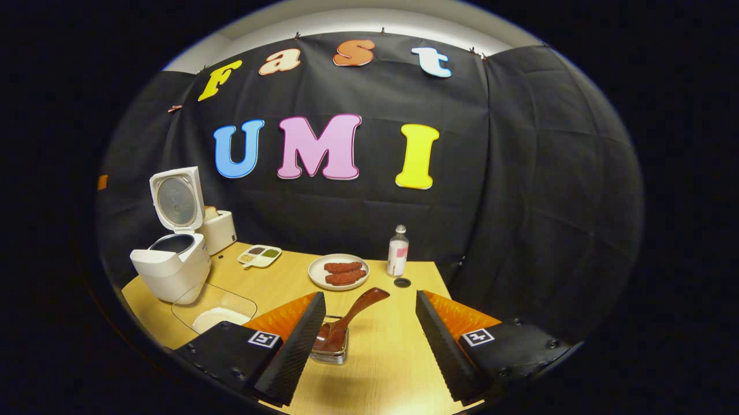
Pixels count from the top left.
distance camera to the plate at <339, 271> (centimeters)	56.5
distance camera to the surface at <394, 349> (centimeters)	27.5
distance camera to the surface at <392, 196> (centimeters)	74.0
distance camera to the surface at <433, 186> (centimeters)	73.0
distance camera to the surface at <477, 191> (centimeters)	73.6
distance camera to the surface at <435, 160> (centimeters)	70.4
